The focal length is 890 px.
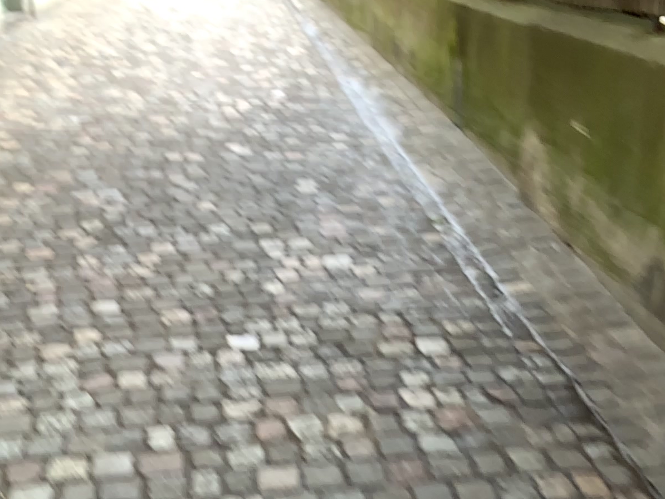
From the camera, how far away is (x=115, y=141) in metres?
4.98

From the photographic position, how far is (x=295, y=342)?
2.84m

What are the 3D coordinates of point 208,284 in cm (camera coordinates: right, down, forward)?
(-45, 13, 323)

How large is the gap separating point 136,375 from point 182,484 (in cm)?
54

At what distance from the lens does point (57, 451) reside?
227 centimetres

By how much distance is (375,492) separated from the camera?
216 cm

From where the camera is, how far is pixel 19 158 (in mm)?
4636

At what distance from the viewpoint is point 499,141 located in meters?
4.49

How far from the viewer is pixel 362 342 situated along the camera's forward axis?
9.37 feet

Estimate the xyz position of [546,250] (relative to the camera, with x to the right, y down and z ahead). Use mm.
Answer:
(853, 4, 3566)

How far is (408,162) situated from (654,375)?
230cm

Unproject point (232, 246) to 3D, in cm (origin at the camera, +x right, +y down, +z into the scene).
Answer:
(-40, -1, 357)

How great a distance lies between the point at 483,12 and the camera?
4.47 meters

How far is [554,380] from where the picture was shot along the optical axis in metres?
2.67

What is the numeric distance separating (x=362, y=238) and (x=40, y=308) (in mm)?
1336
